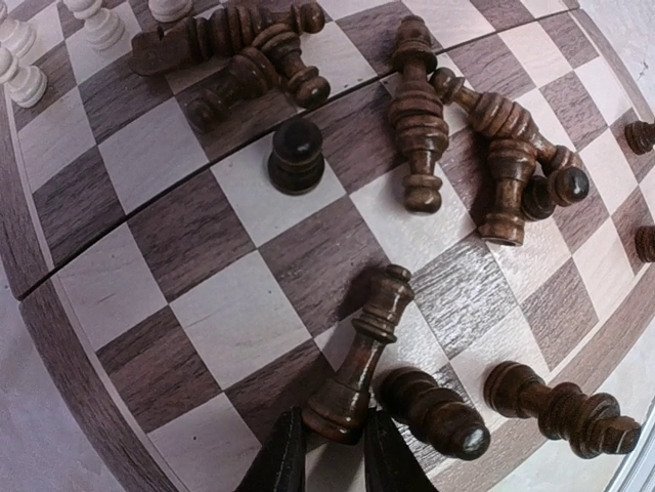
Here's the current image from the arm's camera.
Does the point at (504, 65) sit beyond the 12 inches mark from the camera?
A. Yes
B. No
B. No
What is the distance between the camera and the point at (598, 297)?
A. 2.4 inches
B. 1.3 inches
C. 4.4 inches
C. 4.4 inches
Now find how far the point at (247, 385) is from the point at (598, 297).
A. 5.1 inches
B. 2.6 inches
A. 5.1 inches
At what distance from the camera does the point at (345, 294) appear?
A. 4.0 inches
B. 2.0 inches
A. 4.0 inches
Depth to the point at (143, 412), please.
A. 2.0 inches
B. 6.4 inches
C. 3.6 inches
C. 3.6 inches
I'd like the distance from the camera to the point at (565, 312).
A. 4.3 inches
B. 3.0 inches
A. 4.3 inches
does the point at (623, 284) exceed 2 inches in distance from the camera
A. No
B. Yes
B. Yes
